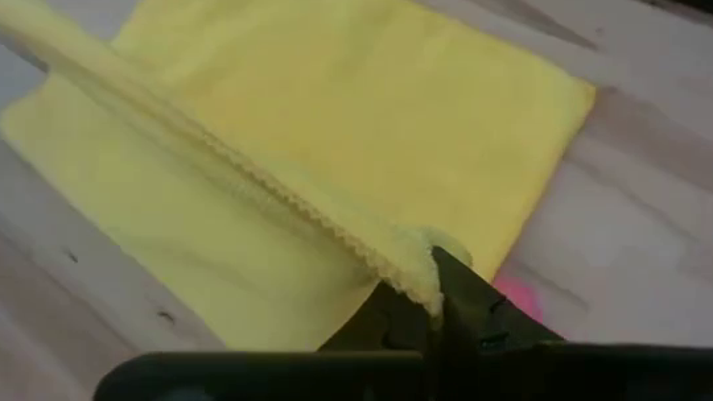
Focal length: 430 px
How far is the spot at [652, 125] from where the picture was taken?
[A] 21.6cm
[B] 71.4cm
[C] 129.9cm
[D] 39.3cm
A
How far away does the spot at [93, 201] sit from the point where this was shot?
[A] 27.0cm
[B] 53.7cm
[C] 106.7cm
A
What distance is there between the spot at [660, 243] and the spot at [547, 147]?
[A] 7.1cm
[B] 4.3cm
A
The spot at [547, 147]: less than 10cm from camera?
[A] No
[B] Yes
A
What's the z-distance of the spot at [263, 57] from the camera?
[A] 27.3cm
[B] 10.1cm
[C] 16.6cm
A
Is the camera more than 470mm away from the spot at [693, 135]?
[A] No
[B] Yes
A
